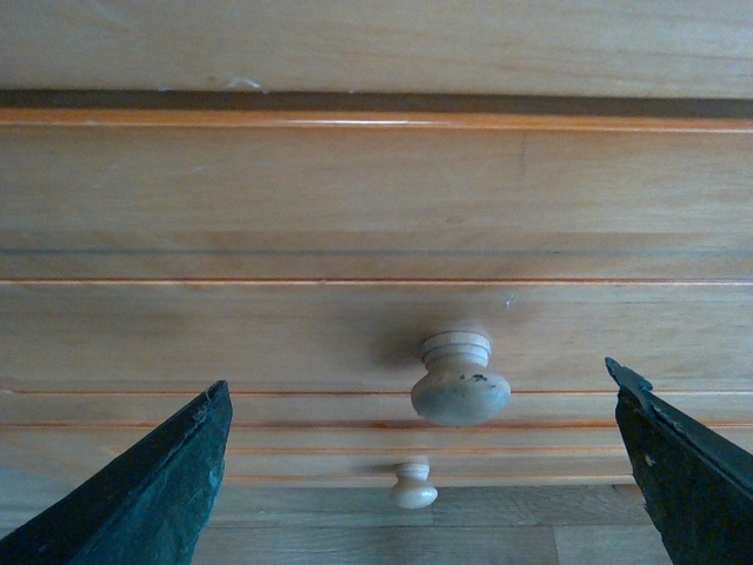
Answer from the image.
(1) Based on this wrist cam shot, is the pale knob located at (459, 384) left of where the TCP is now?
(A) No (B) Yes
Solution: A
